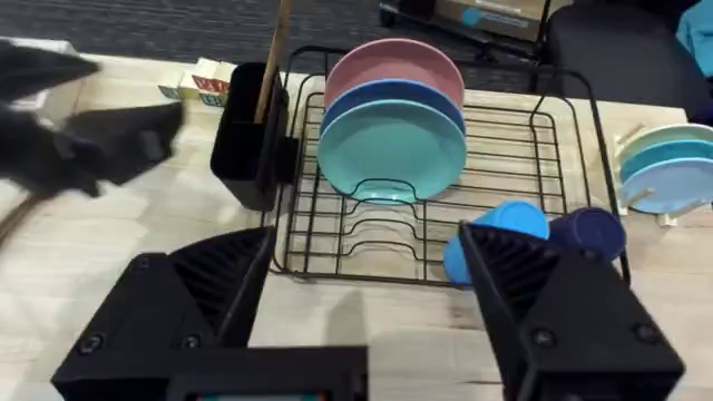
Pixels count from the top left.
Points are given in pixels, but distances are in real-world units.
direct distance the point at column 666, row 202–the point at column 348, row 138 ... 427 millimetres
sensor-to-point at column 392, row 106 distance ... 437 millimetres
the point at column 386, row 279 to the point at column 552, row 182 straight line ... 305 millimetres
